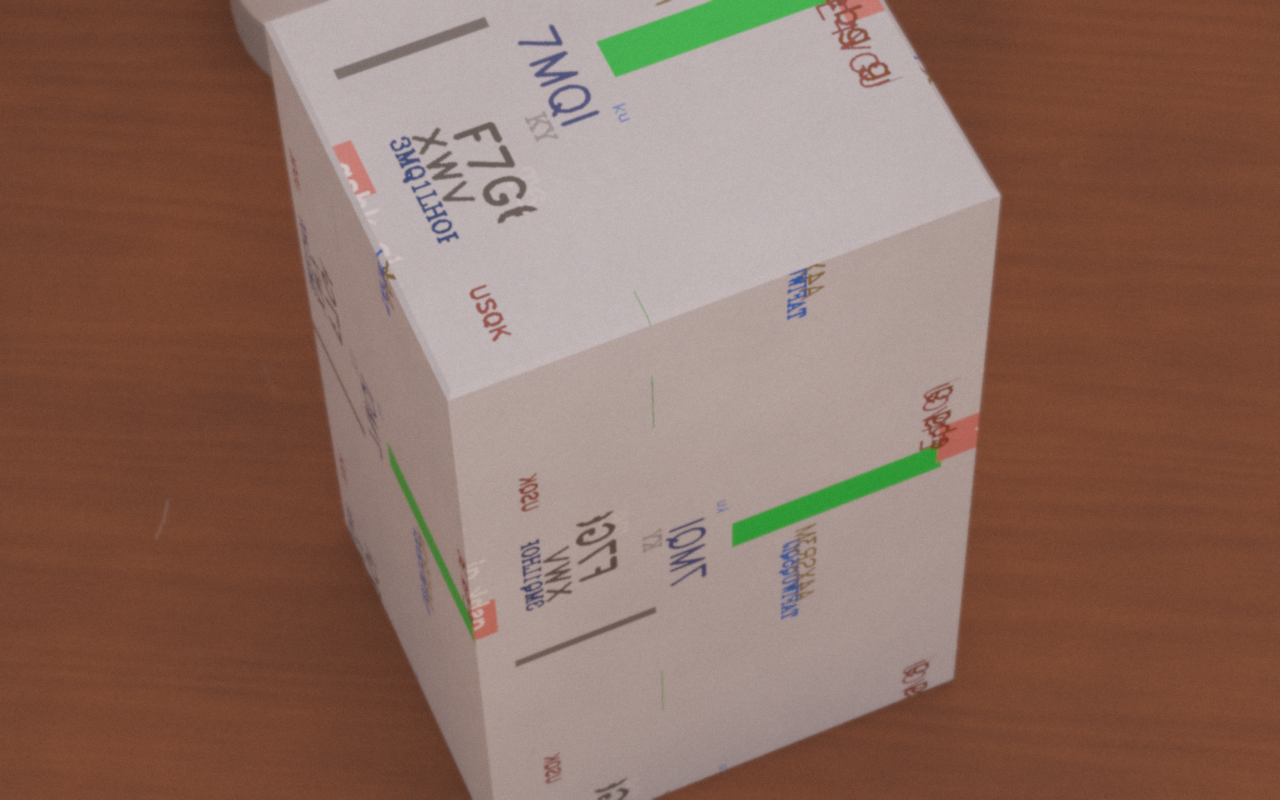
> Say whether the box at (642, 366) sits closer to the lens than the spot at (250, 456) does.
Yes
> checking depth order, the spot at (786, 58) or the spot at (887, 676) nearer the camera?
The spot at (786, 58)
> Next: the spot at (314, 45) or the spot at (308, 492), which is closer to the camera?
The spot at (314, 45)
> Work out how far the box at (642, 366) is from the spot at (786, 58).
About 4.7 centimeters
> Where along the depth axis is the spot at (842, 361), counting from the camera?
About 52.1 centimeters
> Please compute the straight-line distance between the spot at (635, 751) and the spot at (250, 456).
About 9.3 centimeters
